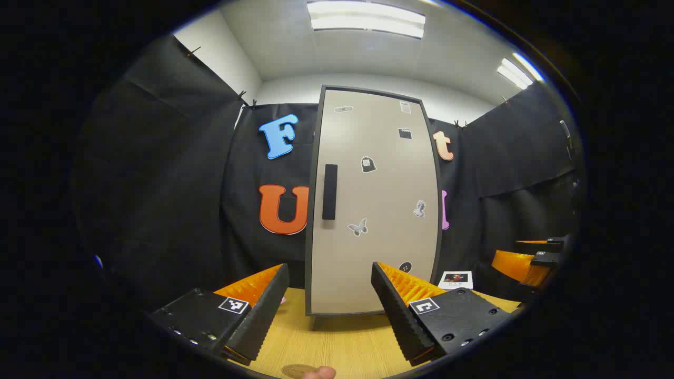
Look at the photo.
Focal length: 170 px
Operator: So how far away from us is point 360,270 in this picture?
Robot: 15.3 in.
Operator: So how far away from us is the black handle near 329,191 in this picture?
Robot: 16.2 in.
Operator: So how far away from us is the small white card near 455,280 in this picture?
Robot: 17.8 in.
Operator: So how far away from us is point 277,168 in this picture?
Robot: 36.9 in.
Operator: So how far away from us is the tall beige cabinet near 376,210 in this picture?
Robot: 16.6 in.
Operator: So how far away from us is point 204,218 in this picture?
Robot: 27.9 in.
